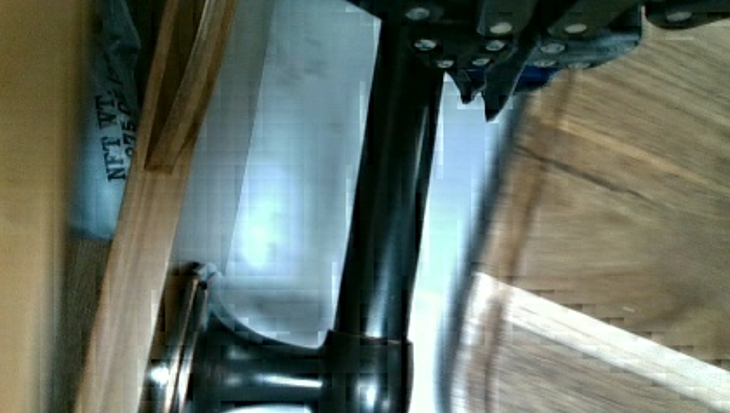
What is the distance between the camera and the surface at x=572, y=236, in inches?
9.0

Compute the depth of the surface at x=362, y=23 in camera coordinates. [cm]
23.0

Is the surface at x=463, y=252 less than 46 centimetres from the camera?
Yes.

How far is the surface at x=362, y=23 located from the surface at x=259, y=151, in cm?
7.1

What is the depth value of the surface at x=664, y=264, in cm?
23.2

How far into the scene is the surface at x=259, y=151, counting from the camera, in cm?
22.3

